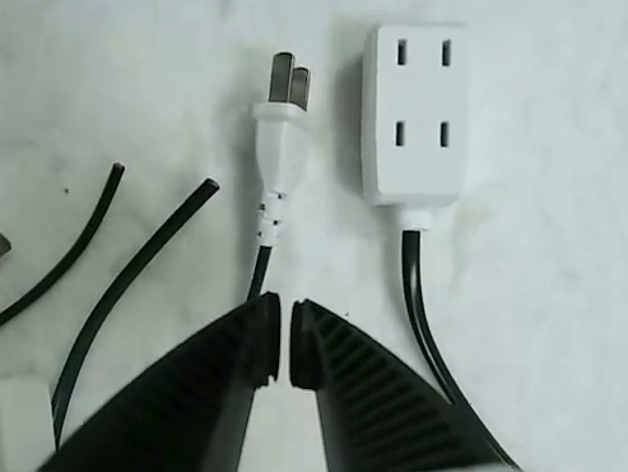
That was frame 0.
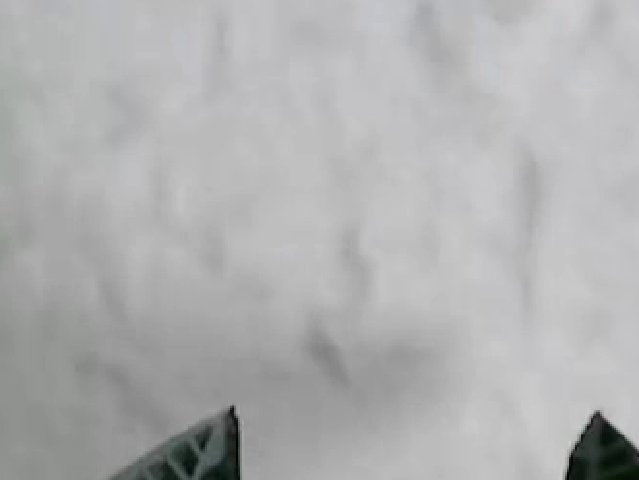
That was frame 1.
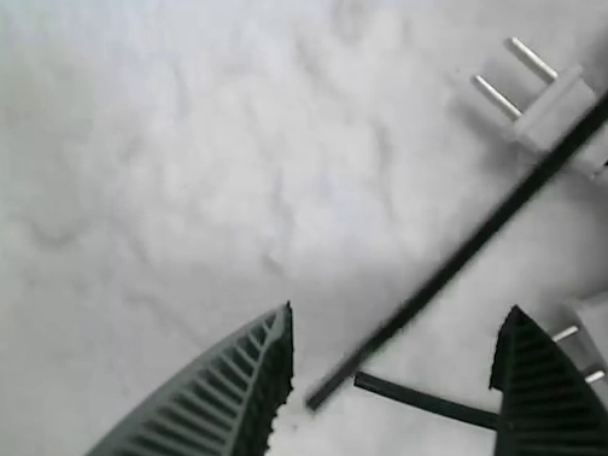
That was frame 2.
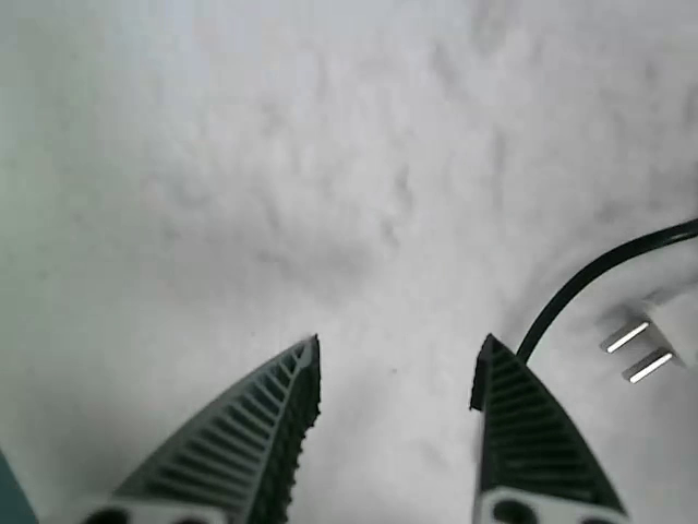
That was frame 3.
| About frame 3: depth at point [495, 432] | 92 mm |
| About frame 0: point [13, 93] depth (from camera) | 181 mm |
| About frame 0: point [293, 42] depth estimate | 177 mm |
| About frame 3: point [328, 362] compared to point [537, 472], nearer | point [537, 472] |
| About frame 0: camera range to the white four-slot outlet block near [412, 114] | 156 mm |
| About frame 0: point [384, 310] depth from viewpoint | 176 mm |
